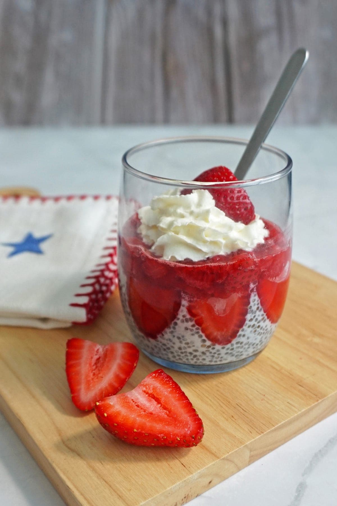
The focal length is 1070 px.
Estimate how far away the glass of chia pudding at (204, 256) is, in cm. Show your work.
Endpoints: (204, 137), (205, 374)
True span ≈ 10.3 cm
Span in pixels = √((205 - 204)² + (374 - 137)²) = 237 px
Distance = focal length · true span / span in pixels = 1070 · 10.3 / 237 = 46.5 cm
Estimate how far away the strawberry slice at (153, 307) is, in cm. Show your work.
Endpoints: (126, 287), (180, 306)
True span ≈ 2.5 cm
Span in pixels = √((180 - 126)² + (306 - 287)²) = 57 px
Distance = focal length · true span / span in pixels = 1070 · 2.5 / 57 = 46.9 cm
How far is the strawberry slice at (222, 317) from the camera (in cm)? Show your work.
Endpoints: (187, 310), (248, 310)
True span ≈ 2.6 cm
Span in pixels = 248 - 187 = 61 px
Distance = focal length · true span / span in pixels = 1070 · 2.6 / 61 = 45.6 cm
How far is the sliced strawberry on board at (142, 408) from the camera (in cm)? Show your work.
Endpoints: (94, 410), (195, 410)
True span ≈ 4.2 cm
Span in pixels = 195 - 94 = 101 px
Distance = focal length · true span / span in pixels = 1070 · 4.2 / 101 = 44.5 cm
